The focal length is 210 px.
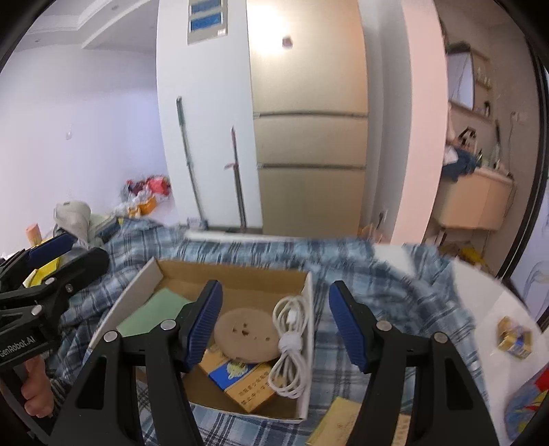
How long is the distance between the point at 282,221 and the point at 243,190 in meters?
0.625

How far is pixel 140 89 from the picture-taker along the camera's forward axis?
2192 mm

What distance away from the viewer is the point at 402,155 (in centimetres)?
95.5

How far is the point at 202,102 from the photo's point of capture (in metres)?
1.295

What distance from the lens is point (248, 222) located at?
1755mm

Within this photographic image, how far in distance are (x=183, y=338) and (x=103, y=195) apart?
9.846ft

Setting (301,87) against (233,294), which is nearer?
(233,294)

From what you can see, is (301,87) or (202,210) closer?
(301,87)

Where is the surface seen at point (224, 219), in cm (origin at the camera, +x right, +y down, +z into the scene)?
(-42.5, -8.1, 179.7)

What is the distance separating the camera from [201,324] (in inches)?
3.25

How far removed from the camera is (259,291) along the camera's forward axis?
289 mm

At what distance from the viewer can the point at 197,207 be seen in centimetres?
177.0

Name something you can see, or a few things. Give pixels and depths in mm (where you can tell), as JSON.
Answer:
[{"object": "round tan disc", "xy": [245, 335], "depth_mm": 196}, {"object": "white table", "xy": [487, 295]}, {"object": "small gold packet", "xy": [515, 338]}, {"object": "blue plaid shirt", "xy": [395, 292], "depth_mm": 238}, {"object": "cardboard box", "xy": [311, 329], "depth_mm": 192}, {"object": "white cable", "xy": [292, 343]}]

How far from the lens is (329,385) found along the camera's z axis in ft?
0.554

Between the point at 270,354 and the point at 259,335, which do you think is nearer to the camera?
the point at 270,354

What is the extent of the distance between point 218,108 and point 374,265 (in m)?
1.486

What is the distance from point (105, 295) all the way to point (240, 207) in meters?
1.113

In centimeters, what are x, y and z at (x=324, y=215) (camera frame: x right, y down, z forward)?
(25.7, -6.7, 105.5)
